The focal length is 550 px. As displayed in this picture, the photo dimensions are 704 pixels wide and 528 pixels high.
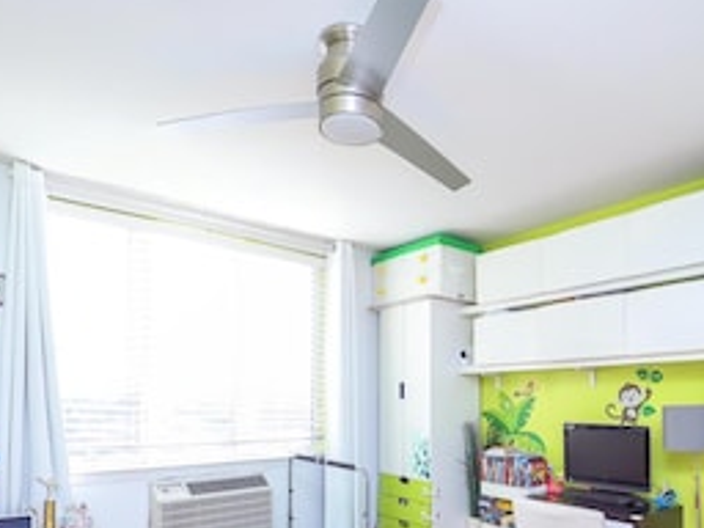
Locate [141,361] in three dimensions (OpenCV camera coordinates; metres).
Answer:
(-1.17, 0.64, 3.40)

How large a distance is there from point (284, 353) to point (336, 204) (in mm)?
1133

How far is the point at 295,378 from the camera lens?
152 inches

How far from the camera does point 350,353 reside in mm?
3831

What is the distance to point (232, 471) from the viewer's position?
3.49 meters

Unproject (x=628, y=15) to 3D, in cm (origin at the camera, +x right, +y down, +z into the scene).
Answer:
(86, -71, 174)

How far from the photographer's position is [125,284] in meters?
3.45

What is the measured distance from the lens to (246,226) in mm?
3811

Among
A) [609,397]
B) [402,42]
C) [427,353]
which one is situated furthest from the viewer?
[427,353]

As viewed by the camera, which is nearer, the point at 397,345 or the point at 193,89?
the point at 193,89

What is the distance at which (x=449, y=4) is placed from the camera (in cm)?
180

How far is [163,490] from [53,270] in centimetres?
133

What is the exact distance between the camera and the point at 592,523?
6.99 ft

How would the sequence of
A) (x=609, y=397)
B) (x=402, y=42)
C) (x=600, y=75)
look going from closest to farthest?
1. (x=402, y=42)
2. (x=600, y=75)
3. (x=609, y=397)

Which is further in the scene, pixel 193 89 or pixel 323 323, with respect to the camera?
pixel 323 323

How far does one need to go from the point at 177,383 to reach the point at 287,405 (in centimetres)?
73

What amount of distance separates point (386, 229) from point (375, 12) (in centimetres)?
227

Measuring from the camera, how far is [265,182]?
315 centimetres

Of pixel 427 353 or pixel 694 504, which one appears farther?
pixel 427 353

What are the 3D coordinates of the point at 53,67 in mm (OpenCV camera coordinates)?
(-983, -607, 2338)

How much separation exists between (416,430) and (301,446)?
0.84 metres

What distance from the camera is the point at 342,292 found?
3.94m

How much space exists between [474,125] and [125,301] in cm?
221
